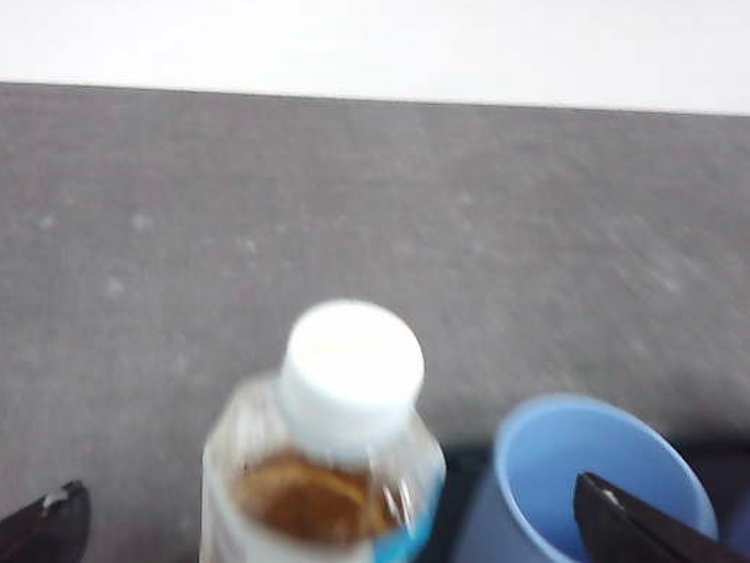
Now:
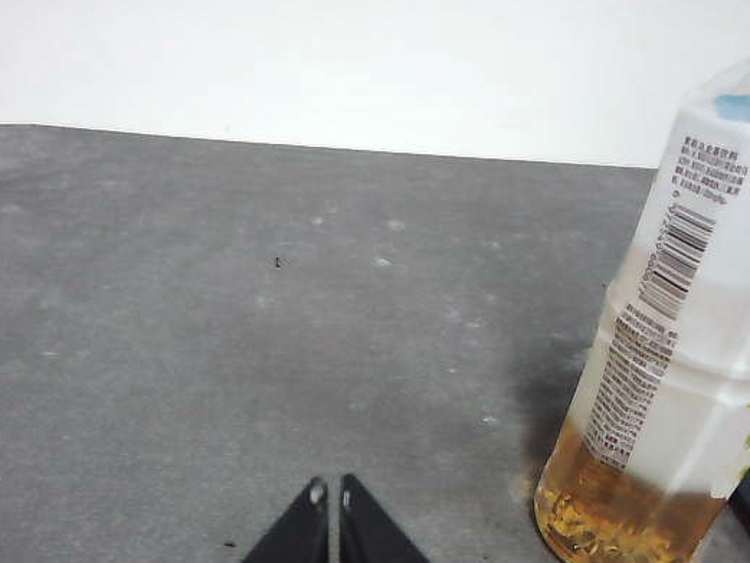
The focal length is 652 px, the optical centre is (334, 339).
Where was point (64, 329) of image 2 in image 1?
out of view
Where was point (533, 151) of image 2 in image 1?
[320, 86]
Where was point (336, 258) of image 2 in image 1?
[59, 287]
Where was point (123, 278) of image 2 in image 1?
out of view
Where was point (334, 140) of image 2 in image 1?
[87, 77]
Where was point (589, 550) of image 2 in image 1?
out of view
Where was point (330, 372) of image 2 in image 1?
[20, 478]
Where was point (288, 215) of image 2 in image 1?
[12, 214]
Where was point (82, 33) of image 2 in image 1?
out of view
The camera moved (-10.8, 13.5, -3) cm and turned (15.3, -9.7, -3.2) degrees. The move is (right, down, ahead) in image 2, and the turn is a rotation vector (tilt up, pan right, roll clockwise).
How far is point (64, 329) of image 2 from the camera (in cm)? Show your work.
In image 1: out of view, so can't triangulate
Depth ~ 37.6 cm
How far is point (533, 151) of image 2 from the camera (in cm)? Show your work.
In image 1: (320, 86)
Lens distortion: small
With the camera's turn undone = (320, 86) rotated by (-15.3, 9.7, 3.2) degrees = (438, 273)
Parallax in y = 273 - 151 = 122 px
Pixels from centre = 273 - 339 = -66 px
Depth = (focal length * move down - pixels from centre * move ahead) / parallax = (652 * 13.5 - (-66) * (-3)) / 122 = (8802 - 198) / 122 = 8604 / 122 = 70.5 cm
